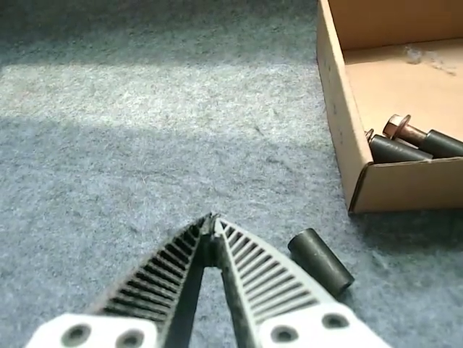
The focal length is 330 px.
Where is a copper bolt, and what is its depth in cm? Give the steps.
Location: (398, 128)
Opposite edges: (388, 120), (422, 140)
Size in the image = sqrt((422 - 388)^2 + (140 - 120)^2) = 39 px
True size: about 2.3 cm
Depth = focal length * true size / size in the image = 330 * 2.3 / 39 = 19.5 cm
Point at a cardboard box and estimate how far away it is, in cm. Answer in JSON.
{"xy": [372, 83], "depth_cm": 24.4}
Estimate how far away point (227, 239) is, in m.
0.12
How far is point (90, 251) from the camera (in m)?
0.21
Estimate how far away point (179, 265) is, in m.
0.10
